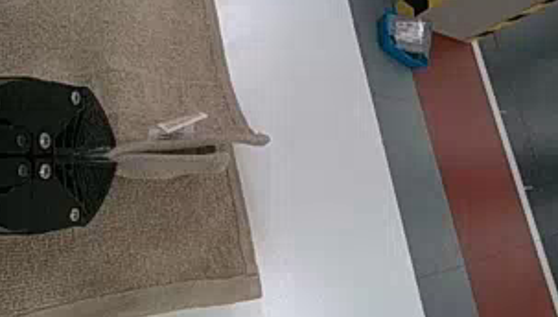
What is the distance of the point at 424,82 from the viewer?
2229mm

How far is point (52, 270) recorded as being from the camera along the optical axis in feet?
0.735

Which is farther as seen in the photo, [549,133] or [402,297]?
[549,133]

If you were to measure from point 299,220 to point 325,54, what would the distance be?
0.178 m

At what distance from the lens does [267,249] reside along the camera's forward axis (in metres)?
0.302

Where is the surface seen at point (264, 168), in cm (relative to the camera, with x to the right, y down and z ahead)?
(-1.3, 0.8, 32.2)

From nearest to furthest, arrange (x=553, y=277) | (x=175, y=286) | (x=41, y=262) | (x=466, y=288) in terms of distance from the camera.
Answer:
(x=41, y=262) < (x=175, y=286) < (x=466, y=288) < (x=553, y=277)

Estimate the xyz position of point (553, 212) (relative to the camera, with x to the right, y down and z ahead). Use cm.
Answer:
(185.9, 36.9, 285.6)

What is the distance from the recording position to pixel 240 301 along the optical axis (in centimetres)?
27.7

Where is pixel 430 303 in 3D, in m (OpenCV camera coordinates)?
(0.628, 0.606, 1.729)

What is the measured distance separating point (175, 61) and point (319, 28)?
175 mm

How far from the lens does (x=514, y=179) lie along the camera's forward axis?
2.613 m

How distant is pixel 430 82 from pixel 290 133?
212.7cm

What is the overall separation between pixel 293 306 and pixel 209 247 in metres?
0.080

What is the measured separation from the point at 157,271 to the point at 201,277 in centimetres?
3.0

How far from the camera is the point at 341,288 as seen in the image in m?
0.335

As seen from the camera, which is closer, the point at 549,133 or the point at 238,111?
the point at 238,111

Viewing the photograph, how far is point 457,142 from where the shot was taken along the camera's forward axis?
7.462 ft

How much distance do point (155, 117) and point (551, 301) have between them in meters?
2.864

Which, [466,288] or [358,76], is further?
[466,288]

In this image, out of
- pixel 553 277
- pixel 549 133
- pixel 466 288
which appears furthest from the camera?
pixel 549 133

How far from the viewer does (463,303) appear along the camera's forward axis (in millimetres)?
1876

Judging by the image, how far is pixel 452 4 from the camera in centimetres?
217.5
